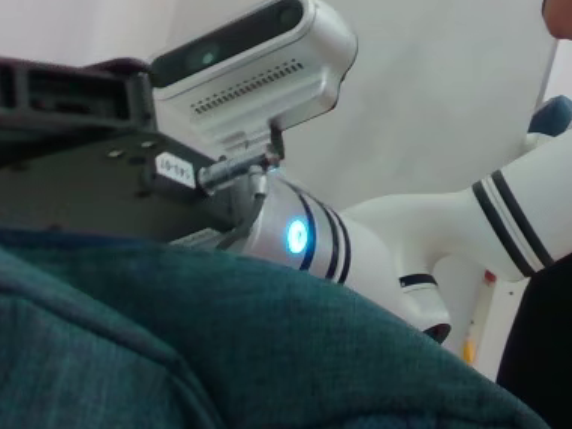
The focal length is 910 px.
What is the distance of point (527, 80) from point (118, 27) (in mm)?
648

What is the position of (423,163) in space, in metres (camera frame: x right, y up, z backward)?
(0.220, 0.082, -1.455)

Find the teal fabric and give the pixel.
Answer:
(176, 405)

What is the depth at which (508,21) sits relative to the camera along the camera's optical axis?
1426 mm

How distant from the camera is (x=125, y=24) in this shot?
4.080 feet

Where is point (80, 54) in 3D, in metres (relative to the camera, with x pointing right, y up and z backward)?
(-0.247, 0.193, -1.124)

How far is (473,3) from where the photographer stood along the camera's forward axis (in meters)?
1.419

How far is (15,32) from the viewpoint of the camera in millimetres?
939

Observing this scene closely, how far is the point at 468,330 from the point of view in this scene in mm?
1528

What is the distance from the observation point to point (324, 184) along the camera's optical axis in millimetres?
1451

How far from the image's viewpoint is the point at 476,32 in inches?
56.16

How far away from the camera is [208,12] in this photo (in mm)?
1402
